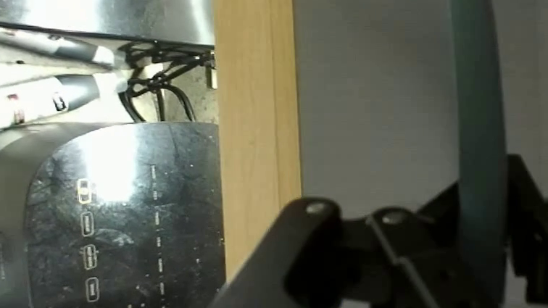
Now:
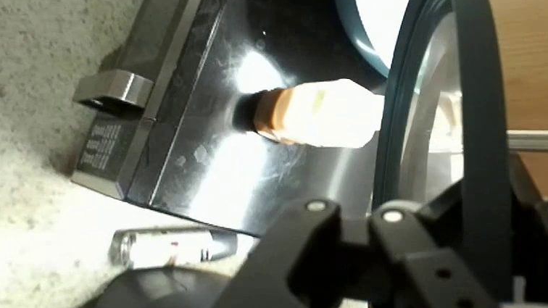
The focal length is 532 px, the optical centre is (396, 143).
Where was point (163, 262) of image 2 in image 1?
[8, 121]
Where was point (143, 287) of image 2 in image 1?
out of view
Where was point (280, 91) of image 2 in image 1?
out of view
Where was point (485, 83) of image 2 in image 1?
moved
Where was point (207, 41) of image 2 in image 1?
out of view
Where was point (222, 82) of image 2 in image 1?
out of view
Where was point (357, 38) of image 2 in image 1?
out of view
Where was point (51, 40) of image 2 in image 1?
out of view
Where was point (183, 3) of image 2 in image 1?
out of view
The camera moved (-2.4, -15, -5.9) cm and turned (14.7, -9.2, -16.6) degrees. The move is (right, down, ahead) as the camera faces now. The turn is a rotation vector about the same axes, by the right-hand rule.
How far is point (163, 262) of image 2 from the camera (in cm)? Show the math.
Same point in image 1: (8, 121)
Lens distortion: small
Corrected for the turn = (8, 121) rotated by (-14.7, 9.2, 16.6) degrees = (127, 164)
Shift in y = 164 - 262 = -98 px
Pixels from centre = 164 - 143 = 21 px
Depth = (focal length * move down - pixels from centre * move ahead) / shift = (532 * (-15) - 21 * (-5.9)) / (-98) = (-7980 - (-123.9)) / (-98) = -7856.1 / (-98) = 80.2 cm
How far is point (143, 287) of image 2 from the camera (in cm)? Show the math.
Same point in image 1: out of view, so can't triangulate
Depth by eye ≈ 73.9 cm
